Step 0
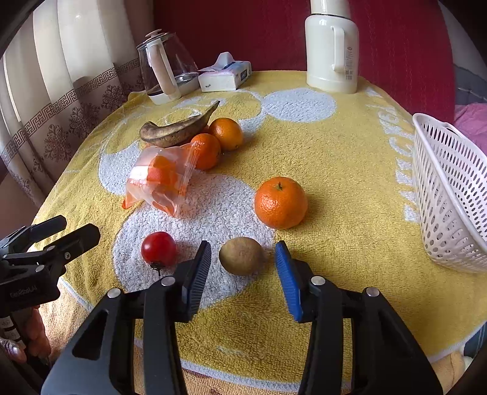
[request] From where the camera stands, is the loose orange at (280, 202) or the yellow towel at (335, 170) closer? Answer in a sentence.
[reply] That would be the loose orange.
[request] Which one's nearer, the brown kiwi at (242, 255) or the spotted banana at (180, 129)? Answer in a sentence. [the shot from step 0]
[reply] The brown kiwi is closer to the camera.
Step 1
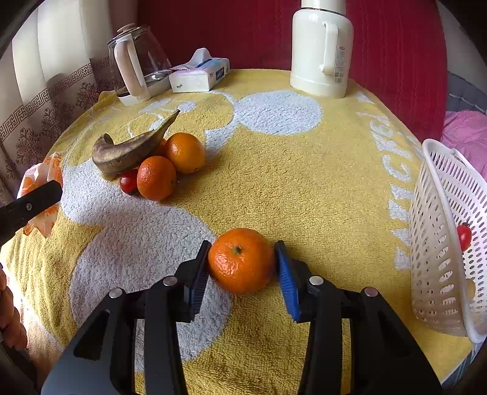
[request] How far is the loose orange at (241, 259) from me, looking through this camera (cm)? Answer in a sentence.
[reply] The depth is 9 cm.
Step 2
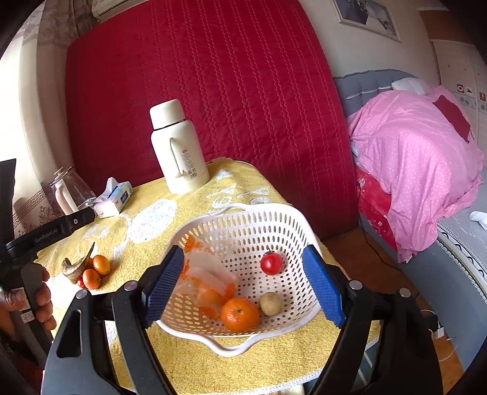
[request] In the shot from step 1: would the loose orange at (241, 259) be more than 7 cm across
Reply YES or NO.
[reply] NO
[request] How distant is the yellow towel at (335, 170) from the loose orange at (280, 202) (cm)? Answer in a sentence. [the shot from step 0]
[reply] That's roughly 9 cm.
